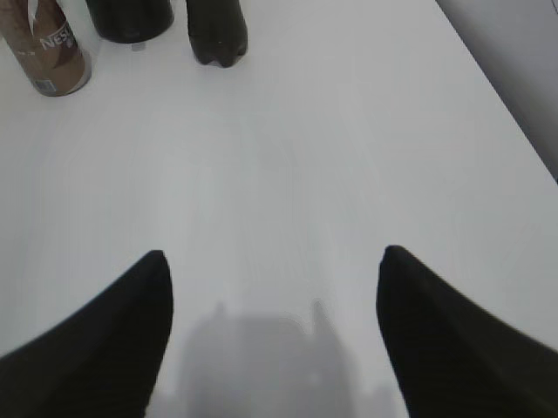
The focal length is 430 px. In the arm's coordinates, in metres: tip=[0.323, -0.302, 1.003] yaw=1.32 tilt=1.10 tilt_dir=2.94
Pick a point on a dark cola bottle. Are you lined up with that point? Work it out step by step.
Dark cola bottle: pixel (218, 30)
Spot straight below the gripper: (299, 410)
Error right in the image ≈ -0.060 m
Error up in the image ≈ 0.318 m
Image right, in the arm's axes = (cos(yaw), sin(yaw)) = (cos(1.32), sin(1.32)) = (0.248, 0.969)
Image up, in the arm's axes = (-sin(yaw), cos(yaw)) = (-0.969, 0.248)
Move = error right * image right + error up * image up = -0.060 * (0.248, 0.969) + 0.318 * (-0.969, 0.248) = (-0.323, 0.021) m
Target = tip + move = (0.323, -0.302) + (-0.323, 0.021) = (0.000, -0.281) m
Distance to move = sqrt((-0.323)^2 + 0.021^2) = 0.324 m
Lined up (within 0.02 m)? 0.324 >= 0.02, so no
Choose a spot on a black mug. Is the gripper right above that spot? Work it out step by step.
Black mug: pixel (120, 21)
Spot straight below the gripper: (299, 410)
Error right in the image ≈ -0.164 m
Error up in the image ≈ 0.359 m
Image right, in the arm's axes = (cos(yaw), sin(yaw)) = (cos(1.32), sin(1.32)) = (0.248, 0.969)
Image up, in the arm's axes = (-sin(yaw), cos(yaw)) = (-0.969, 0.248)
Move = error right * image right + error up * image up = -0.164 * (0.248, 0.969) + 0.359 * (-0.969, 0.248) = (-0.389, -0.070) m
Target = tip + move = (0.323, -0.302) + (-0.389, -0.070) = (-0.066, -0.372) m
Distance to move = sqrt((-0.389)^2 + (-0.070)^2) = 0.395 m
Lined up (within 0.02 m)? 0.395 >= 0.02, so no
